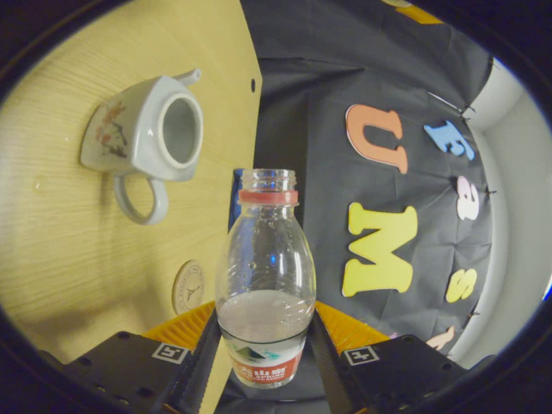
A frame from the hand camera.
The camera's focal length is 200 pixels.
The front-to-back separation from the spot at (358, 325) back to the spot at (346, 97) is 621 mm.
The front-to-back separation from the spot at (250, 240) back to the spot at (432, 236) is 526 mm.
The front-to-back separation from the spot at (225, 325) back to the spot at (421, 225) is 537 mm.
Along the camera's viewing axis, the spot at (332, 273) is 598 mm out.
